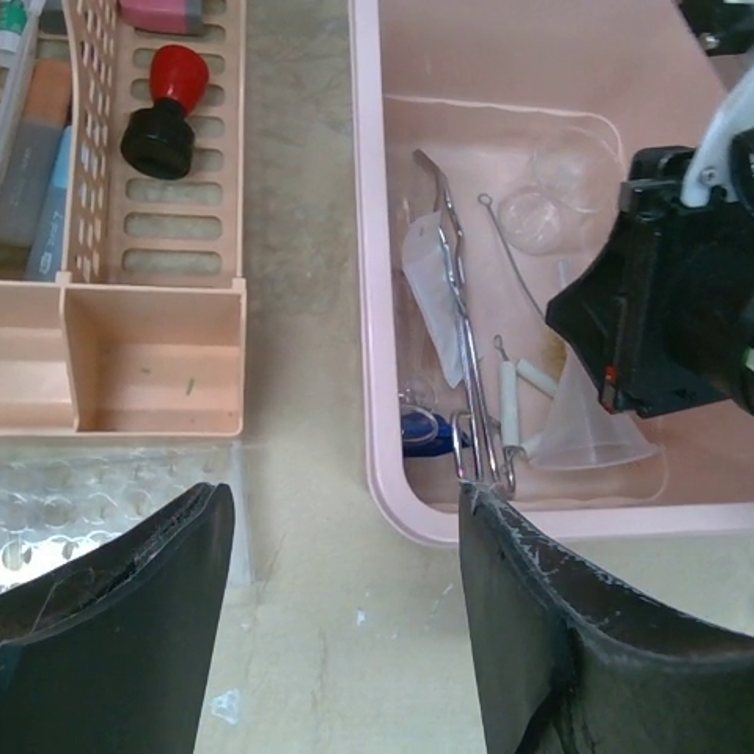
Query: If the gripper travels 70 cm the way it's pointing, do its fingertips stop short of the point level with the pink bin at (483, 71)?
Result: no
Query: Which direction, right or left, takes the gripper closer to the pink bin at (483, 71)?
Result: right
